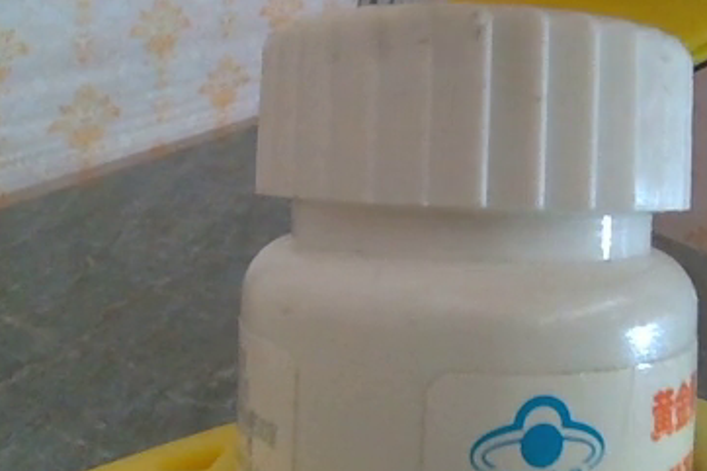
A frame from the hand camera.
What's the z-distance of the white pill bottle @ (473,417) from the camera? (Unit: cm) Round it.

~6 cm

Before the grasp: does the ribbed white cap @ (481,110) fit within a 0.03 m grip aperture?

yes

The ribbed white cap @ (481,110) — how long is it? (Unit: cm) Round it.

~4 cm

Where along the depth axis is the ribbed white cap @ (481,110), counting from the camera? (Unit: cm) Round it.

~6 cm

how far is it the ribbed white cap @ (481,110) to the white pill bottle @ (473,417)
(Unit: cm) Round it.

~2 cm

